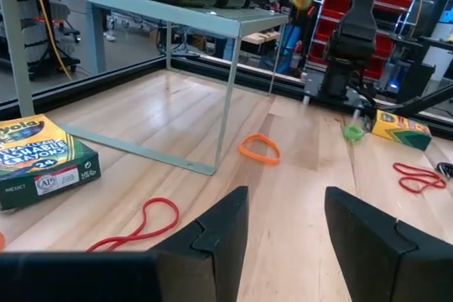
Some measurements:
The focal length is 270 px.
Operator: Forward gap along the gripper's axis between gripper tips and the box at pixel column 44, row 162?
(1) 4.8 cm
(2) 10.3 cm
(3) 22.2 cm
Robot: 2
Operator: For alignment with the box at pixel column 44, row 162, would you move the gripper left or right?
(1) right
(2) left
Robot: 2
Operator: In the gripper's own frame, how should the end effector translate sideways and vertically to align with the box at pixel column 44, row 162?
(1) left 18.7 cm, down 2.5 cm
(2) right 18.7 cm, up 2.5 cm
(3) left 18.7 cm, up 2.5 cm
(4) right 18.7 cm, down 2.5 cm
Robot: 1
